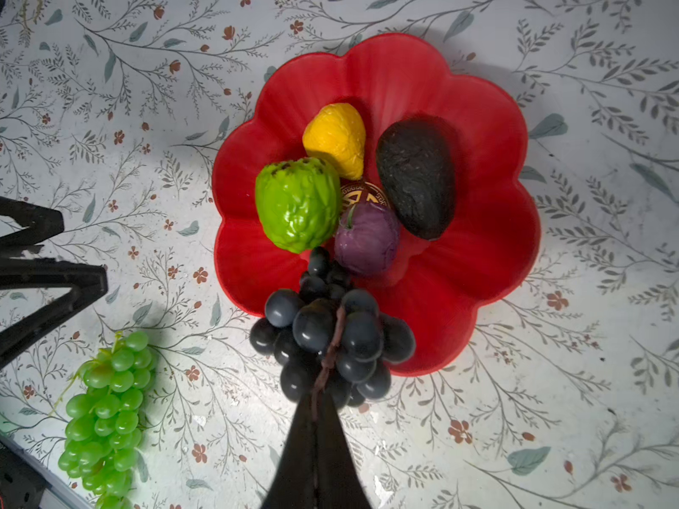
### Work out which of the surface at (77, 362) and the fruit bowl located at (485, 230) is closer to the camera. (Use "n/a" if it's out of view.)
The fruit bowl located at (485, 230)

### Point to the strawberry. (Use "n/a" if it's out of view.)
n/a

